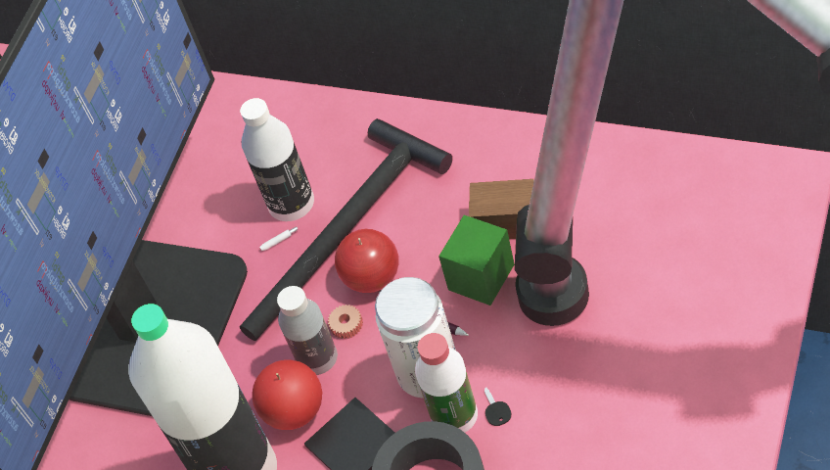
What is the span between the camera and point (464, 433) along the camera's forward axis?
1.589 m

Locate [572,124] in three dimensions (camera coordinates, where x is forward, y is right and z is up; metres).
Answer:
(1.433, 0.145, 0.102)

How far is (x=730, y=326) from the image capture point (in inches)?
65.41

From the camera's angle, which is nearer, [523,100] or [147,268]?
[147,268]

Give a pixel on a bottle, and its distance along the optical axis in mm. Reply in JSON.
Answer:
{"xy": [444, 383], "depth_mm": 1560}

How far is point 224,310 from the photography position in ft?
5.826

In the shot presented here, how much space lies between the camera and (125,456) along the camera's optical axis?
169.9 cm

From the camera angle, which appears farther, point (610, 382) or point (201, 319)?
point (201, 319)

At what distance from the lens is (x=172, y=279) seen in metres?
1.814

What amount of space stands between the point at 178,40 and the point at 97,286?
0.979ft

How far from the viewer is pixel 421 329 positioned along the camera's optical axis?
1.567m

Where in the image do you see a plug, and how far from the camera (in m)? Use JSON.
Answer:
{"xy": [278, 239], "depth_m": 1.824}

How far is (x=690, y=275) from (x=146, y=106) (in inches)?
24.59

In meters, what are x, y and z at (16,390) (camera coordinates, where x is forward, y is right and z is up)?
(1.514, -0.390, -0.152)

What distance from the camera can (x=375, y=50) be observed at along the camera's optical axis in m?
2.164

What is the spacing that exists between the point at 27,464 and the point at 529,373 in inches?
20.89

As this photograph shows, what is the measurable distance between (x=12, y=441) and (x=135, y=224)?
294 mm

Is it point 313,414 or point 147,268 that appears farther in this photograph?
point 147,268

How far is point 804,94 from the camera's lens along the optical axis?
77.54 inches
